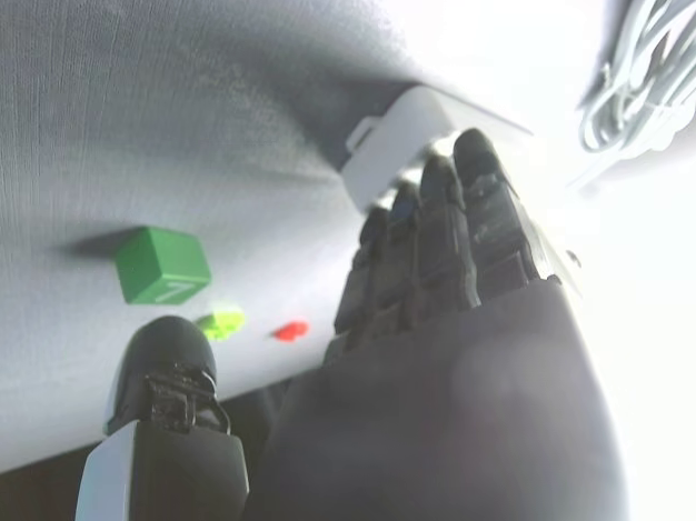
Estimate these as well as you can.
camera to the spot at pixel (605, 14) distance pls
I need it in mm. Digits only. 171
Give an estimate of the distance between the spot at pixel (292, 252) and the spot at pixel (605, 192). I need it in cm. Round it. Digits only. 41
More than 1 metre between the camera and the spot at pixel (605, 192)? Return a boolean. false
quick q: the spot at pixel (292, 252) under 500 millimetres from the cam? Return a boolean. true
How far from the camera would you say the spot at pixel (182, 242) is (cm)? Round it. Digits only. 18
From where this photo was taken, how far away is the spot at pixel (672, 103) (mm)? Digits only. 200
